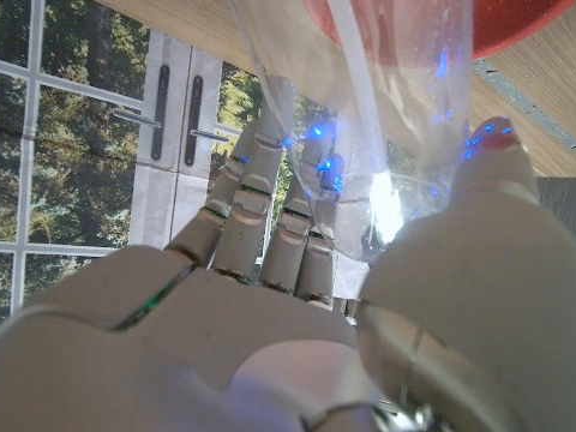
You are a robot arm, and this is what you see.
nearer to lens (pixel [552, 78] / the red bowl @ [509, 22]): The red bowl @ [509, 22]
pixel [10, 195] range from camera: 0.352 meters
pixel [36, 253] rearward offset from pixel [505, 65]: 0.069 meters
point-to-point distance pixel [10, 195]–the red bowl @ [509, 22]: 0.541 meters
